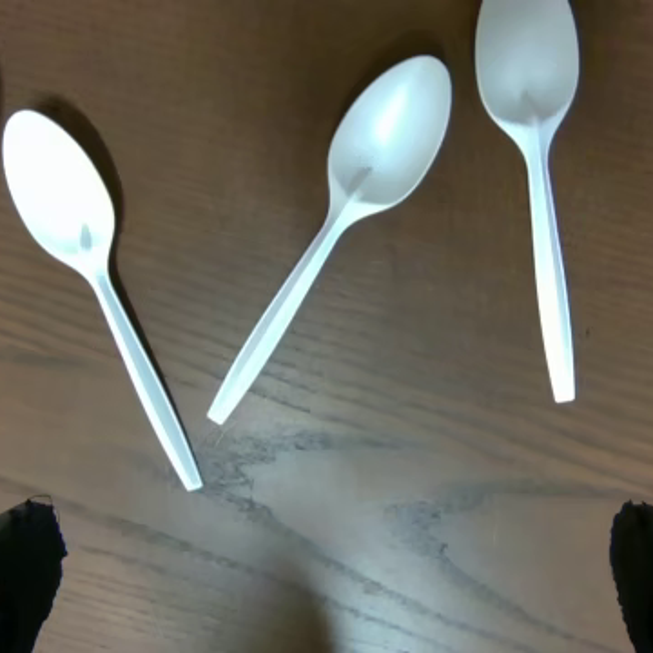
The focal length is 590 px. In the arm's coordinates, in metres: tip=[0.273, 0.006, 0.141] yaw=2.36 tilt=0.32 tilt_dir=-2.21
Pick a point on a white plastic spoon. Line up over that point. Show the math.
White plastic spoon: at (390, 133)
Going straight down, the gripper lands at: (342, 357)
Gap right in the image ≈ 0.017 m
Gap up in the image ≈ 0.088 m
Image right, in the arm's axes = (cos(yaw), sin(yaw)) = (cos(2.36), sin(2.36)) = (-0.710, 0.704)
Image up, in the arm's axes = (-sin(yaw), cos(yaw)) = (-0.704, -0.710)
Move = gap right × image right + gap up × image up = 0.017 × (-0.710, 0.704) + 0.088 × (-0.704, -0.710) = (-0.074, -0.051) m
Target = tip + move = (0.273, 0.006) + (-0.074, -0.051) = (0.199, -0.045) m
Distance to move = √((-0.074)² + (-0.051)²) = 0.090 m
Lined up before moving (within 0.02 m)? 0.090 ≥ 0.02, so no
